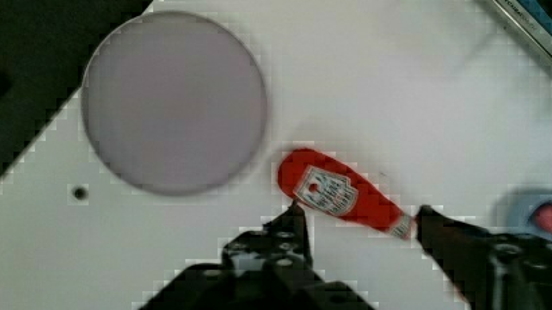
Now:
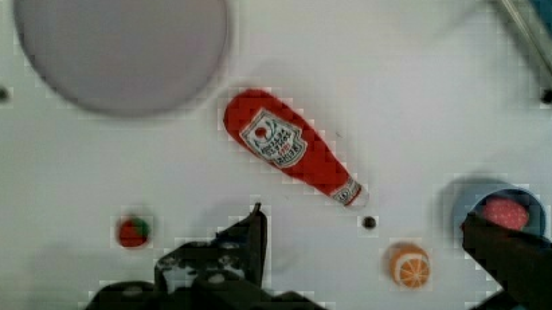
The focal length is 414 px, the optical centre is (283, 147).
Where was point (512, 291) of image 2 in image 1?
on the gripper
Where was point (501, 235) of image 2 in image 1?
on the gripper
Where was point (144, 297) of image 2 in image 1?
on the gripper
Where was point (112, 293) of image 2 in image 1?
on the gripper
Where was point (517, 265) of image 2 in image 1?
on the gripper
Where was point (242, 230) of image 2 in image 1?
on the gripper
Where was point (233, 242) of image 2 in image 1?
on the gripper
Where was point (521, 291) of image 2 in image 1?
on the gripper
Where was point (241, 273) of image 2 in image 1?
on the gripper
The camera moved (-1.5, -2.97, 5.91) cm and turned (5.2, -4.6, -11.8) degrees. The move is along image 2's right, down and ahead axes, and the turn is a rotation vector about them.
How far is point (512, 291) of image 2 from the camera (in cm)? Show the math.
In image 1: it moves with the camera, so can't triangulate
Estimated depth ≈ 13.7 cm
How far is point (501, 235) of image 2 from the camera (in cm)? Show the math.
In image 1: it moves with the camera, so can't triangulate
Estimated depth ≈ 14.5 cm
